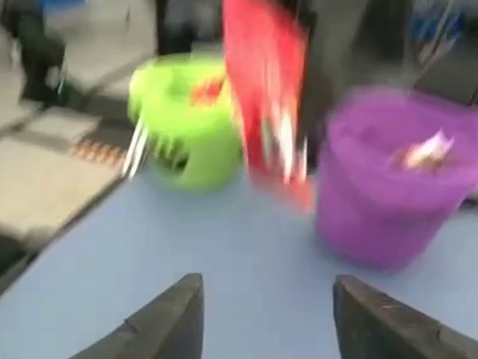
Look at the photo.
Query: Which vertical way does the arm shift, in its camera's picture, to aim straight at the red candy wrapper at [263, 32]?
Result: Up.
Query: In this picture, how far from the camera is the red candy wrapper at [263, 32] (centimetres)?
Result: About 15.4 cm.
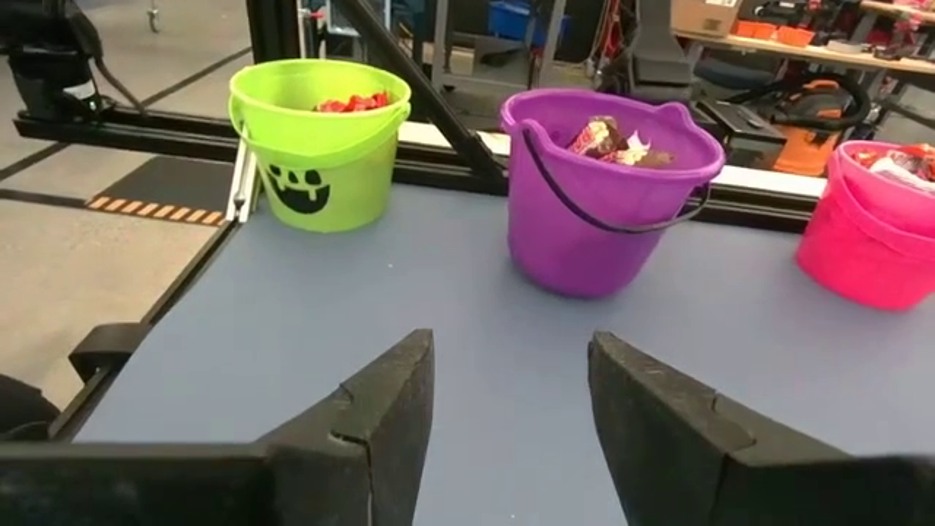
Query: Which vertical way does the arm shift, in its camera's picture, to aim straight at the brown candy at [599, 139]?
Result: Up.
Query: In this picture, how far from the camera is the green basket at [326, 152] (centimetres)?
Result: About 36.5 cm.
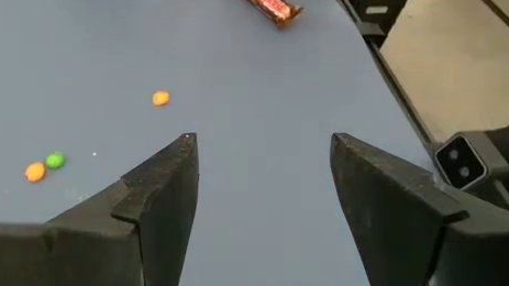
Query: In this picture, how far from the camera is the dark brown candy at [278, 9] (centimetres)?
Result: About 46.9 cm.
